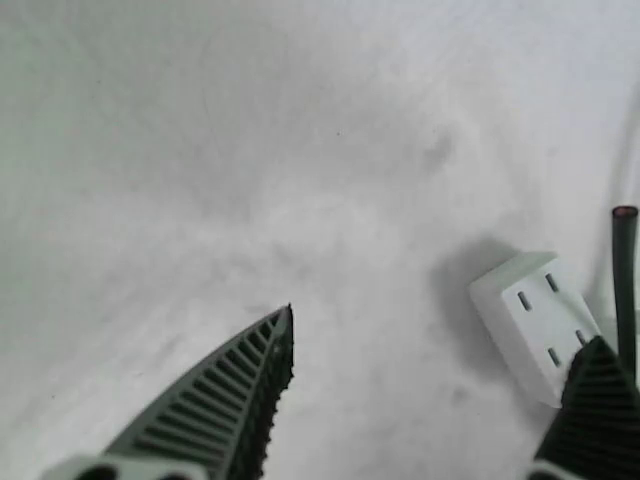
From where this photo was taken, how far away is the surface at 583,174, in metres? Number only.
0.172

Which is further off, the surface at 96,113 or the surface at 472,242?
surface at 472,242

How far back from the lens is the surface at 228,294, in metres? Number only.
0.154

